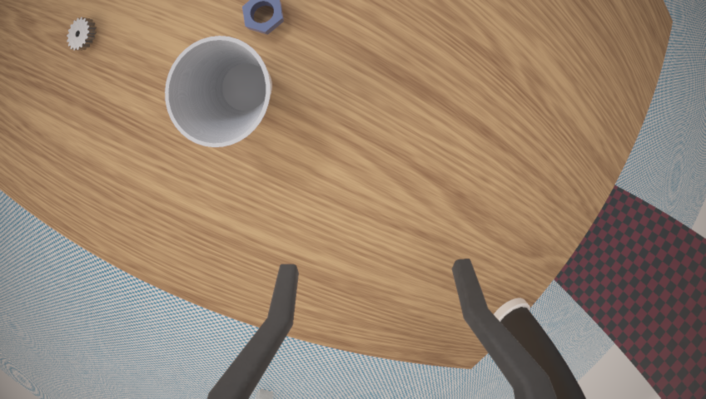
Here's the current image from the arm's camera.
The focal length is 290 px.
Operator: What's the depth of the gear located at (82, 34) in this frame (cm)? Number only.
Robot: 20.5
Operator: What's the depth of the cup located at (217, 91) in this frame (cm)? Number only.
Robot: 27.0
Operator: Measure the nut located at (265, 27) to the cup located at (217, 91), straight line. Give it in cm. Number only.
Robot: 8.3
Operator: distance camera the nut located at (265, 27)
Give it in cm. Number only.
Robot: 25.0
